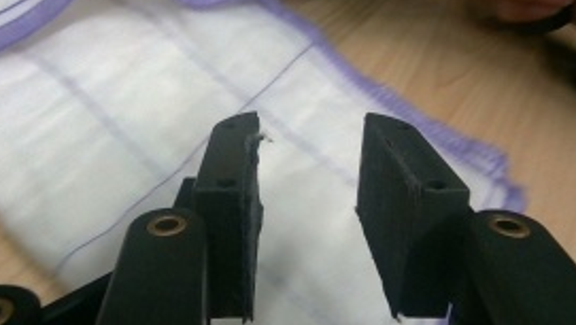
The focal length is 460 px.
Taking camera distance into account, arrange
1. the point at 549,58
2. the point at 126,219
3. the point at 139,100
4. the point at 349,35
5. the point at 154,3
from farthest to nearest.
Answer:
the point at 549,58, the point at 349,35, the point at 154,3, the point at 139,100, the point at 126,219

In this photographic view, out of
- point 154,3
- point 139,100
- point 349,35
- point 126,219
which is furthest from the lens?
point 349,35

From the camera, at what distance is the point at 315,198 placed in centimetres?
16.1

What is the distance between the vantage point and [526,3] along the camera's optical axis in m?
0.211

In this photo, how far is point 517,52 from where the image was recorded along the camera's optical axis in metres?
0.238

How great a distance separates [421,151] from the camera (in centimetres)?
8.8

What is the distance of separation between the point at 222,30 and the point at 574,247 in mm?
160

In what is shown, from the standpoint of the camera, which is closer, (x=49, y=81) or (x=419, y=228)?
(x=419, y=228)

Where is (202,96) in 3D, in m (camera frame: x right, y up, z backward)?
(-0.032, 0.025, -0.170)

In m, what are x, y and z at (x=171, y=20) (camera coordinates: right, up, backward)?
(-0.047, 0.057, -0.180)

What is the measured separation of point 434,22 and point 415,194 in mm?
183

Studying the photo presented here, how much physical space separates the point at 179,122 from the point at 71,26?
0.053m

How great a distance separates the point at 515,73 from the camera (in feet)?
0.747

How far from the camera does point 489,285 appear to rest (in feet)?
0.214

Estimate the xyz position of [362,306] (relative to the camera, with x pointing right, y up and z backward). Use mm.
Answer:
(22, -44, -144)

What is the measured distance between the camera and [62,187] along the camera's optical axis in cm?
13.3

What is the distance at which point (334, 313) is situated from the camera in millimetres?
141

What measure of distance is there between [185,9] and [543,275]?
16.3cm

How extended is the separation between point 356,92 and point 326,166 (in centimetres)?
4.0

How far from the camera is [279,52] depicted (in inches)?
7.40

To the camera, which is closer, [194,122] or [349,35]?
[194,122]

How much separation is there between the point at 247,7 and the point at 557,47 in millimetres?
171

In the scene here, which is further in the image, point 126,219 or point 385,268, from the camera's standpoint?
point 126,219
